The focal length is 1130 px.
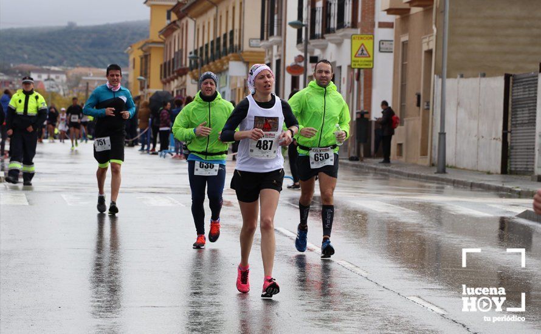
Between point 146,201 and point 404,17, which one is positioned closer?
point 146,201

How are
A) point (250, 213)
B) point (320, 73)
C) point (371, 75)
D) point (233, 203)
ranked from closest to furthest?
point (250, 213)
point (320, 73)
point (233, 203)
point (371, 75)

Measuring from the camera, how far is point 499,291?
8.73 meters

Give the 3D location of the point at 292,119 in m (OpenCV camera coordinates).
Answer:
(0.17, -0.37, 8.73)

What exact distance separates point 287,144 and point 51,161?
856 inches

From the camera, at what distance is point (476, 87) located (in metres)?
27.7

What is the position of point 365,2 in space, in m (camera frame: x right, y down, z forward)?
(3.07, -5.34, 36.78)

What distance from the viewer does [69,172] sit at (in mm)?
24344

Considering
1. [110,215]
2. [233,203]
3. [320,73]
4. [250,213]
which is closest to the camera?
[250,213]

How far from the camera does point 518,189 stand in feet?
67.3

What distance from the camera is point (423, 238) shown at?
40.8 feet

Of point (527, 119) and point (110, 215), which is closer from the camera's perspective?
point (110, 215)

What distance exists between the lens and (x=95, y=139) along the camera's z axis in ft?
48.0

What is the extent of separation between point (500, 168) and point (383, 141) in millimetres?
6358

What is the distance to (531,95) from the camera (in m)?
24.6

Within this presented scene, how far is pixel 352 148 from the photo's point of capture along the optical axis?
36719mm

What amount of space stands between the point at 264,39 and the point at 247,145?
44.3m

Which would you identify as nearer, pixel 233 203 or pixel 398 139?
pixel 233 203

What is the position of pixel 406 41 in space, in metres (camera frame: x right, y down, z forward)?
(4.14, -3.81, 34.31)

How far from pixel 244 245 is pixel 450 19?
74.6 feet

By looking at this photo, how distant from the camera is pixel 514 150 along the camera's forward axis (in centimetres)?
2545

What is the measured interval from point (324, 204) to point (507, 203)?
7.85 metres

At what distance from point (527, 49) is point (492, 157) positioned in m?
5.33
